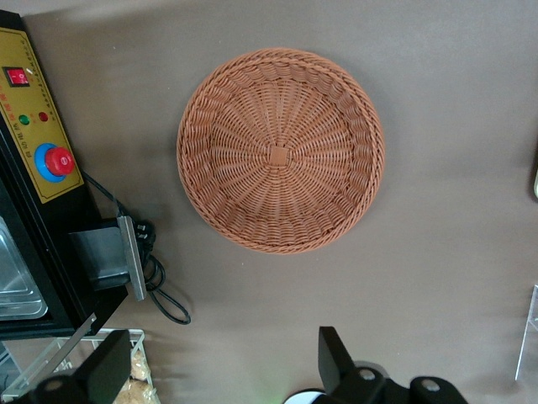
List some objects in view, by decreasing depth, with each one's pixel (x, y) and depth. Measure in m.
1. clear plastic container: [20, 298]; 0.536 m
2. brown wicker basket: [280, 151]; 0.489 m
3. black yellow control box: [28, 109]; 0.447 m

